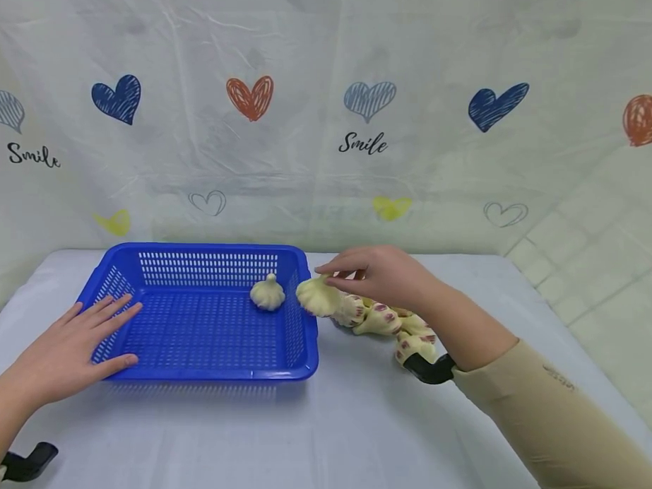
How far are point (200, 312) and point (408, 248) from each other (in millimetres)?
491

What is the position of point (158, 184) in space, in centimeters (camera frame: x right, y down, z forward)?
(-33.7, -13.5, 62.9)

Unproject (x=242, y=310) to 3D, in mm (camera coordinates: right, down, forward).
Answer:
(-151, 134, 588)

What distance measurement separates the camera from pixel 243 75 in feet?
1.675

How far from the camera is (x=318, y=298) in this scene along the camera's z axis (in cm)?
44.6

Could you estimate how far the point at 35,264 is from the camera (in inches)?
22.03

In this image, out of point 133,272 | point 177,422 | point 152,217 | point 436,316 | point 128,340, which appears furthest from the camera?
point 152,217

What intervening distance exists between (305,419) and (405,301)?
244 mm

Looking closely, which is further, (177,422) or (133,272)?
(133,272)

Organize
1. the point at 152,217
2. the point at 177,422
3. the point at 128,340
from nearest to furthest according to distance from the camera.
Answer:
the point at 177,422
the point at 128,340
the point at 152,217

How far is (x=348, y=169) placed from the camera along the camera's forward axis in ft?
2.171

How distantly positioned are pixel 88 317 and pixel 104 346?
0.097 m

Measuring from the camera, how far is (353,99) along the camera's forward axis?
0.565 meters

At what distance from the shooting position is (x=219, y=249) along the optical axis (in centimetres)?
58.6

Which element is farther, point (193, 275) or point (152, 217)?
point (152, 217)

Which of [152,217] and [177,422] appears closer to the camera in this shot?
[177,422]

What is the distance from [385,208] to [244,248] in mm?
322

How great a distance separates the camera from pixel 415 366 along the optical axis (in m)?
0.423

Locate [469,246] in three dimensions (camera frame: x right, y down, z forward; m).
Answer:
(0.316, 0.005, 0.806)

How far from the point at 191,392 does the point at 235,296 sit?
20.0cm

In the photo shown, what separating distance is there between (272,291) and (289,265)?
2.38 inches

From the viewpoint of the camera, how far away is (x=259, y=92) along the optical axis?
532mm

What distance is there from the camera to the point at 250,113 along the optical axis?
558 millimetres
